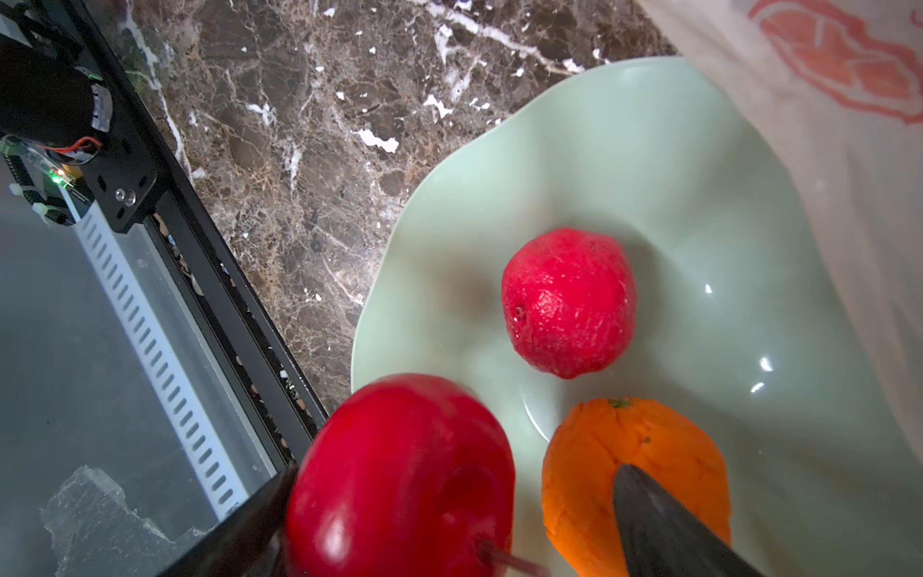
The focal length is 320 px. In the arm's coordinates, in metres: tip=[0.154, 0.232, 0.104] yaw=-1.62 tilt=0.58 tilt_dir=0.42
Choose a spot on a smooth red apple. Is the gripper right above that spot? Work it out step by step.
Smooth red apple: at (405, 474)
Going straight down, the gripper lands at: (459, 480)
Error right in the picture ≈ -0.003 m
Error up in the picture ≈ 0.015 m
Picture right, in the arm's axes = (cos(yaw), sin(yaw)) = (cos(-1.62), sin(-1.62)) = (-0.049, -0.999)
Picture up, in the arm's axes = (-sin(yaw), cos(yaw)) = (0.999, -0.049)
Move = error right × picture right + error up × picture up = -0.003 × (-0.049, -0.999) + 0.015 × (0.999, -0.049) = (0.015, 0.002) m
New position = tip + move = (0.154, 0.232) + (0.015, 0.002) = (0.169, 0.234) m
Length of the move = √(0.015² + 0.002²) = 0.015 m
Lined up (within 0.02 m)? 0.015 < 0.02, so yes
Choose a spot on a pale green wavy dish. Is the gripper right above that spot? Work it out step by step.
Pale green wavy dish: at (623, 150)
Going straight down, the gripper lands at: (459, 480)
Error right in the picture ≈ 0.053 m
Error up in the picture ≈ 0.104 m
Picture right, in the arm's axes = (cos(yaw), sin(yaw)) = (cos(-1.62), sin(-1.62)) = (-0.049, -0.999)
Picture up, in the arm's axes = (-sin(yaw), cos(yaw)) = (0.999, -0.049)
Move = error right × picture right + error up × picture up = 0.053 × (-0.049, -0.999) + 0.104 × (0.999, -0.049) = (0.101, -0.058) m
New position = tip + move = (0.154, 0.232) + (0.101, -0.058) = (0.255, 0.174) m
Length of the move = √(0.101² + (-0.058)²) = 0.116 m
Lined up (within 0.02 m)? 0.116 ≥ 0.02, so no
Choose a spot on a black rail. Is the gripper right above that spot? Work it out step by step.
Black rail: at (200, 224)
Going straight down, the gripper lands at: (459, 480)
Error right in the picture ≈ -0.241 m
Error up in the picture ≈ 0.109 m
Picture right, in the arm's axes = (cos(yaw), sin(yaw)) = (cos(-1.62), sin(-1.62)) = (-0.049, -0.999)
Picture up, in the arm's axes = (-sin(yaw), cos(yaw)) = (0.999, -0.049)
Move = error right × picture right + error up × picture up = -0.241 × (-0.049, -0.999) + 0.109 × (0.999, -0.049) = (0.121, 0.235) m
New position = tip + move = (0.154, 0.232) + (0.121, 0.235) = (0.275, 0.467) m
Length of the move = √(0.121² + 0.235²) = 0.264 m
Lined up (within 0.02 m)? 0.264 ≥ 0.02, so no
